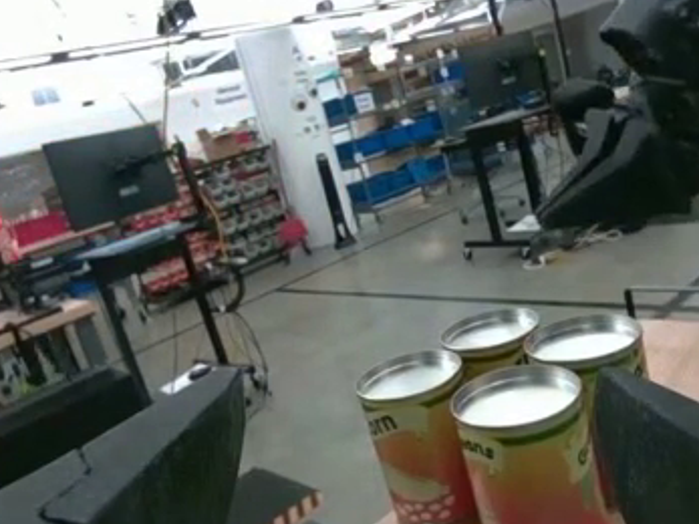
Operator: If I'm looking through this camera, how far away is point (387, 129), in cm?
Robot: 574 centimetres
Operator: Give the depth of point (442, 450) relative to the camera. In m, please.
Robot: 0.37 metres
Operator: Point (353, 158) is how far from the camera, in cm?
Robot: 580 centimetres
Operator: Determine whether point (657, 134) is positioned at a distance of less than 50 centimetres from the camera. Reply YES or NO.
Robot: YES
